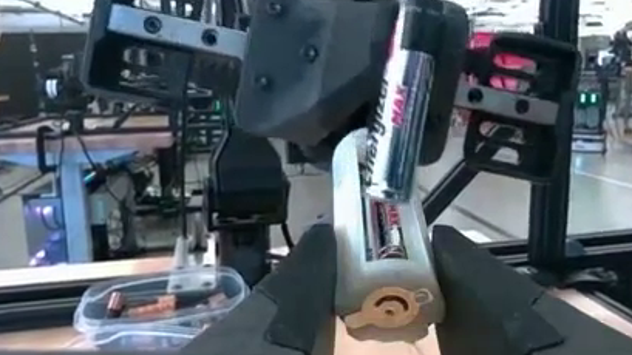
Depth comparison of the spot at (606, 34) and the cream-coloured battery holder located at (373, 283): the farther is the spot at (606, 34).
Looking at the spot at (42, 135) and the spot at (625, 59), the camera sits closer to the spot at (42, 135).
The vector from the spot at (625, 59) to the cream-coloured battery holder located at (373, 283) has a length of 4.8 metres.
Of the spot at (51, 224) and the spot at (303, 334), the shallower in depth is the spot at (303, 334).
The range from the camera to the spot at (523, 50) is 0.2 metres.
